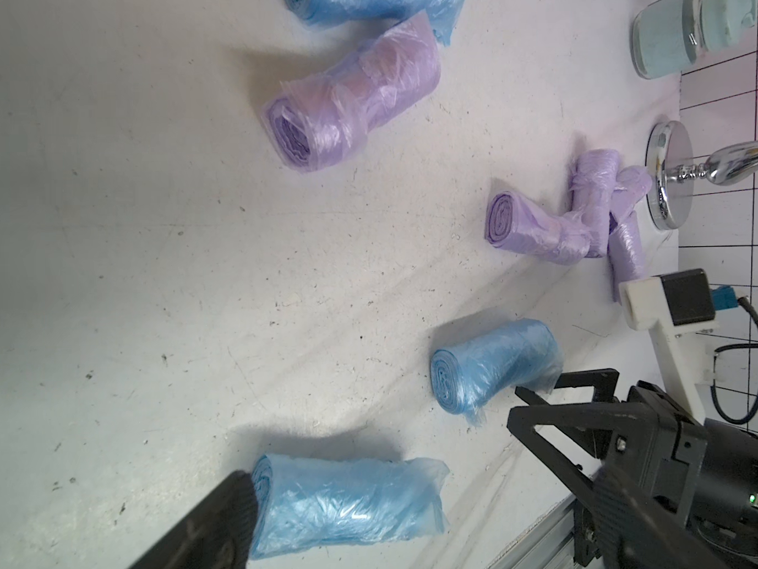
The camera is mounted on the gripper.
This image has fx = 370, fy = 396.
### Which side of the fingers is the light blue crinkly plastic roll at 362,501 on, and how far over?
Left 0.026 m

### Which side of the fingers is the lilac roll at 326,111 on, and how far over?
Left 0.039 m

### How far is the light blue crinkly plastic roll at 362,501 displaced vertically from the end effector's aim, in the end effector frame?
Down 0.093 m

### In the camera's picture, would you move the gripper up or down to point at the lilac roll at 326,111?
Up

